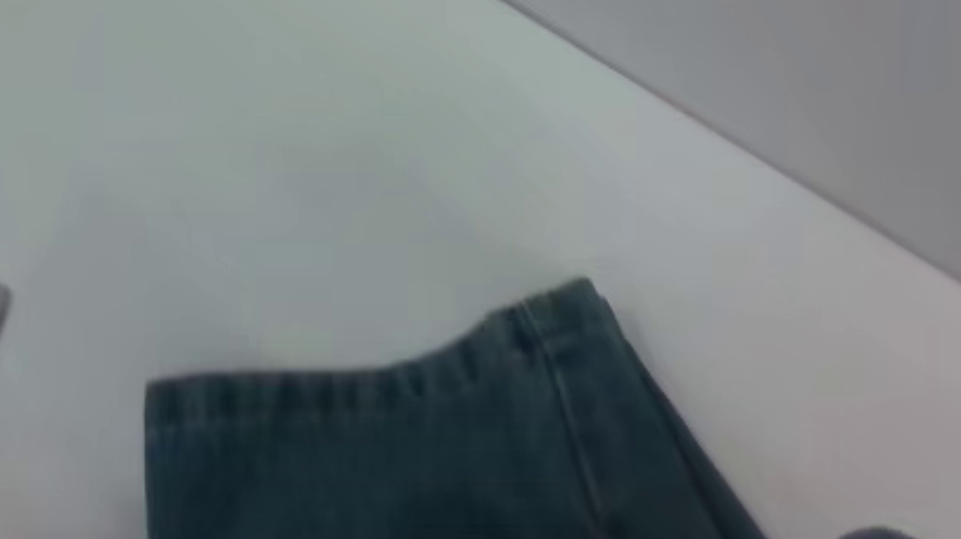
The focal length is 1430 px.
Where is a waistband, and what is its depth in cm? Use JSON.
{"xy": [565, 314], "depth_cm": 51.7}
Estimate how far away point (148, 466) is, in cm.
52.2
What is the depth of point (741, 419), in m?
0.477
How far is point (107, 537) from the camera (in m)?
0.507
